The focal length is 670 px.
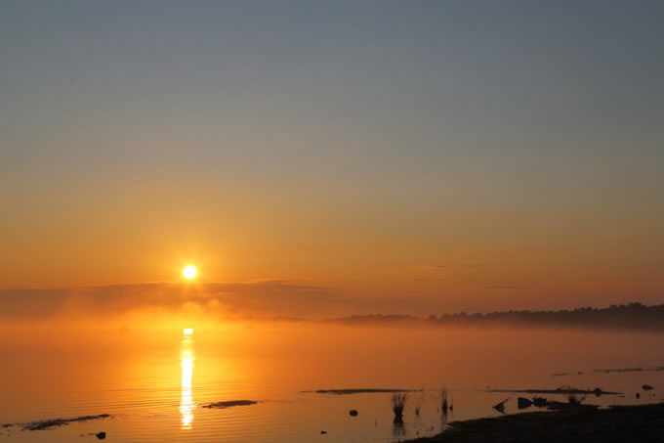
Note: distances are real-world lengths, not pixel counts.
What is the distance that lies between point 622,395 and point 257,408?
2703 cm

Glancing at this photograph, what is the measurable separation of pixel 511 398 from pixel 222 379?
36.9 metres

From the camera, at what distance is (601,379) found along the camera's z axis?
64500 mm

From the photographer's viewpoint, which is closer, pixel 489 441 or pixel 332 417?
pixel 489 441

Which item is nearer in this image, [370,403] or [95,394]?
[370,403]

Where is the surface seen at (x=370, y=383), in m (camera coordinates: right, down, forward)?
(3.86, 16.21, 67.25)

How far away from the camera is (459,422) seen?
128ft

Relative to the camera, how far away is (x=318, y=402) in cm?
5197

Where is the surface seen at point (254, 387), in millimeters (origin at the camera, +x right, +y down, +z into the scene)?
(-7545, 16133, 65375)

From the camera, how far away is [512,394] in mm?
53688

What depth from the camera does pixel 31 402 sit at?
55.7 m

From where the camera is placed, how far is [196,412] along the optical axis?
4609 centimetres

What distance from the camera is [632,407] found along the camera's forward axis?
3584cm

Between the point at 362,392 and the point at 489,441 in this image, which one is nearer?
the point at 489,441

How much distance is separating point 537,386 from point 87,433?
128 ft

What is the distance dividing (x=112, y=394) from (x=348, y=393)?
21457 mm

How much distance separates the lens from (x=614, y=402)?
150ft

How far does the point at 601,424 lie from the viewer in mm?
29812

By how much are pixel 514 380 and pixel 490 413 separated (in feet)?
80.4

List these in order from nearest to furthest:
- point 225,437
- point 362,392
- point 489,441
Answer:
point 489,441 < point 225,437 < point 362,392

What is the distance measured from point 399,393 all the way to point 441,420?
1459 centimetres

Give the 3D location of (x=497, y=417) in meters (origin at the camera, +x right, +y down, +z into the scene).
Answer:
(9.76, 11.51, 39.66)

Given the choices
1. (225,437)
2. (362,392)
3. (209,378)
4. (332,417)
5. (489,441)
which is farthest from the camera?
(209,378)
